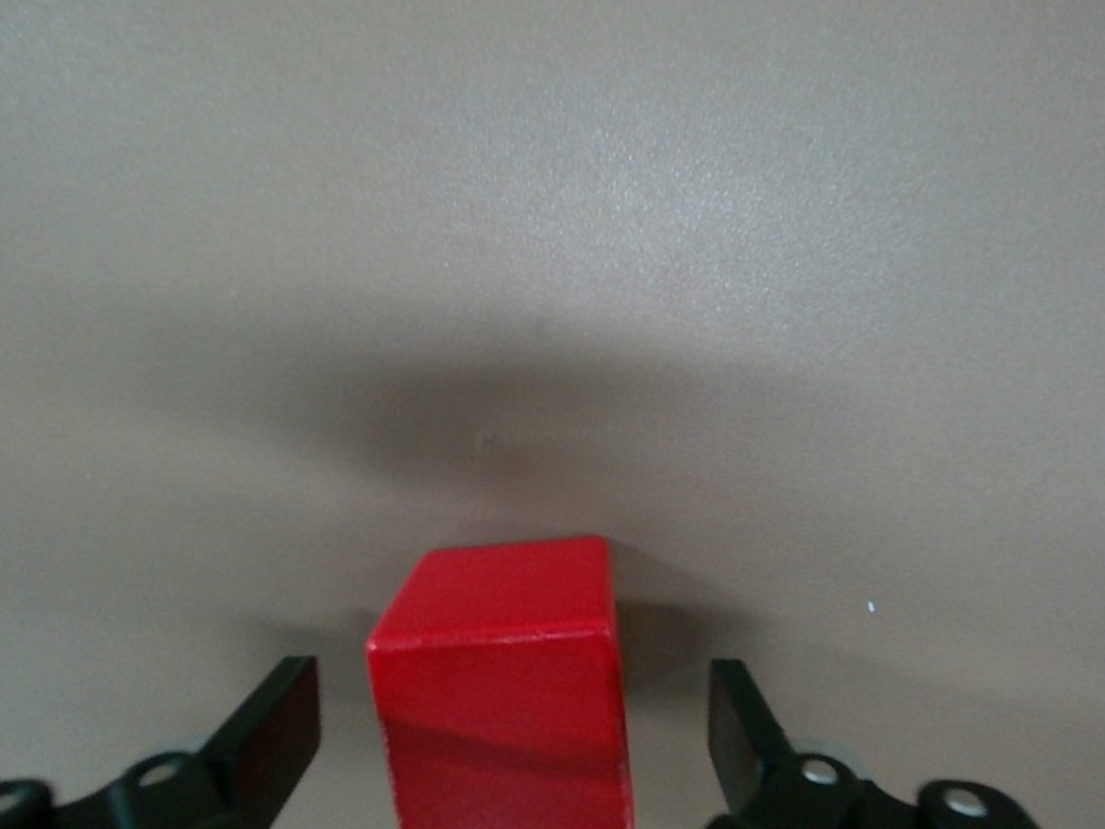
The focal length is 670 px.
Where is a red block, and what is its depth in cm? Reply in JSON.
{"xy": [492, 651], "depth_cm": 12.8}
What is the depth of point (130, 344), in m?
0.17
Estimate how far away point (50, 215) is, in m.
0.16
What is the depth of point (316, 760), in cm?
18.7
